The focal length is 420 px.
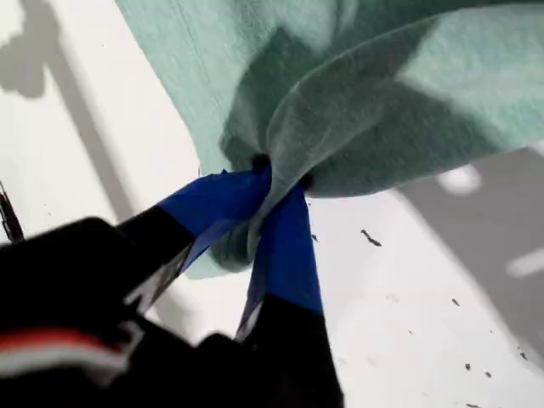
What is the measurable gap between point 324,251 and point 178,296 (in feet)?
0.525

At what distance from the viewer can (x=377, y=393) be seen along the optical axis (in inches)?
9.82

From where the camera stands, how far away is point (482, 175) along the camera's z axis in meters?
0.151

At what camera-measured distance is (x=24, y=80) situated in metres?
0.290

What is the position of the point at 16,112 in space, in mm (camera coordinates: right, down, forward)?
(-192, -70, 320)

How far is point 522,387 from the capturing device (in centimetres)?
18.8

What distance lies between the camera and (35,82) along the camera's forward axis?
284mm

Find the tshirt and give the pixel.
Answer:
(408, 85)

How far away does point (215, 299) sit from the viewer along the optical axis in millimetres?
300

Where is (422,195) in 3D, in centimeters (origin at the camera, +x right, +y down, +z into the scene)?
(6.1, -0.4, 16.7)

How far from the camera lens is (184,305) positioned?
0.332 m

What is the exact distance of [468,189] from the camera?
0.156m

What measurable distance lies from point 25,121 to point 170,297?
0.174 meters
